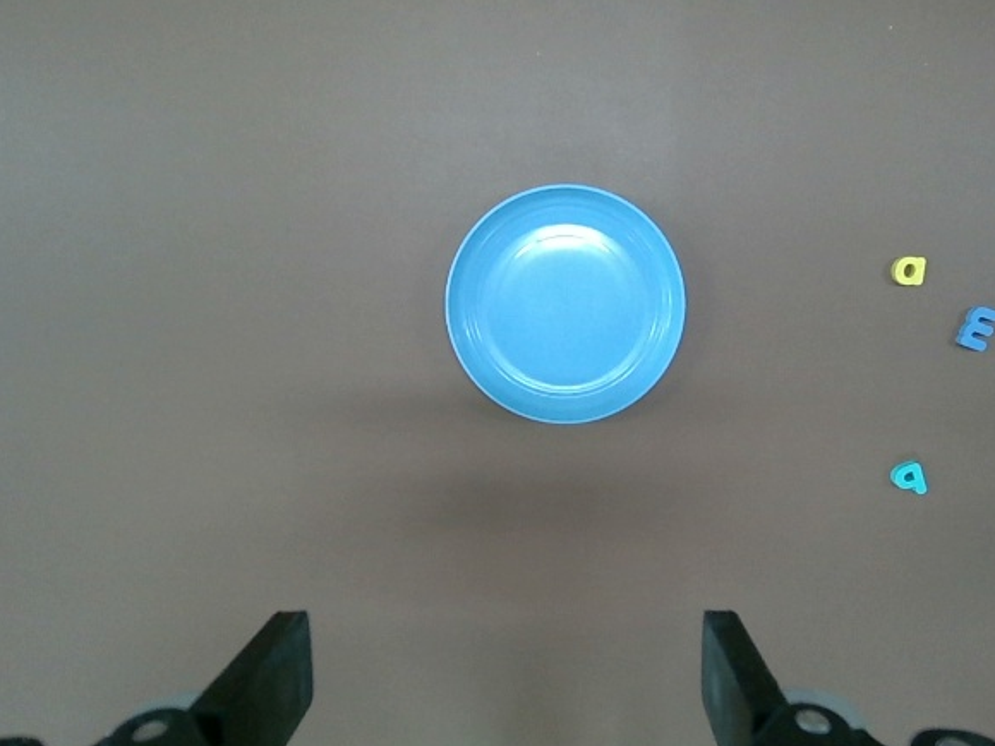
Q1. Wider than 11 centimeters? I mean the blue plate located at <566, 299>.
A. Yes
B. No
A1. A. Yes

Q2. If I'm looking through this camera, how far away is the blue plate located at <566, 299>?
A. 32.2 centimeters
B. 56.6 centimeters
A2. B. 56.6 centimeters

